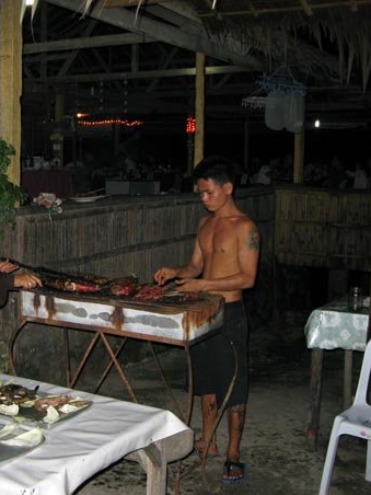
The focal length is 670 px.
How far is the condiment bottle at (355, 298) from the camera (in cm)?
540.2
